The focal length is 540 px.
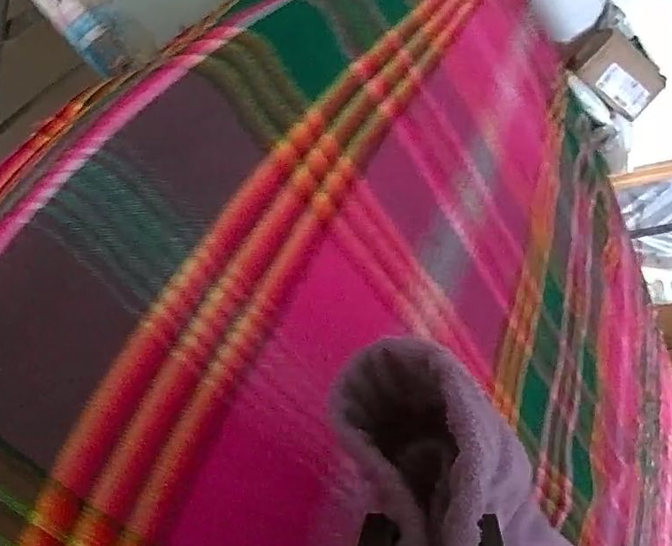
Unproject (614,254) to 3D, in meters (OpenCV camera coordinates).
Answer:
(0.277, -0.027, 0.499)

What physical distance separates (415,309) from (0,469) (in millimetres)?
154

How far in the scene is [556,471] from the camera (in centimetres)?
27.7

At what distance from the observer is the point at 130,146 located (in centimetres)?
12.7

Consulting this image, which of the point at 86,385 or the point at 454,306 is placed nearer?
the point at 86,385

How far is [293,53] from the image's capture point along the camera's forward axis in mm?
181

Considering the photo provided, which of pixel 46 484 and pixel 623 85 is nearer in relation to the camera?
pixel 46 484

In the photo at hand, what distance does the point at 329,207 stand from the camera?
0.178 meters

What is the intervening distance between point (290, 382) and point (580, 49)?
133.1 centimetres

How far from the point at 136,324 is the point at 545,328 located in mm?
253

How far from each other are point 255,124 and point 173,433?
0.302 ft

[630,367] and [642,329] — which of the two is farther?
[642,329]

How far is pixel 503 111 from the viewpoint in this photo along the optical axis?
0.328 metres

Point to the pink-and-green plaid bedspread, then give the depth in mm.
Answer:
(232, 330), 138 mm

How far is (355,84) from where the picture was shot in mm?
205

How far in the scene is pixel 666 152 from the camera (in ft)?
4.357

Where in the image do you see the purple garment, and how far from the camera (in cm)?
[434, 452], 11.4 cm

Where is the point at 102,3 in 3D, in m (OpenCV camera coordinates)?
(-0.139, -0.160, 0.266)

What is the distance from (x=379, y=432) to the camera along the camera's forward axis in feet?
0.392
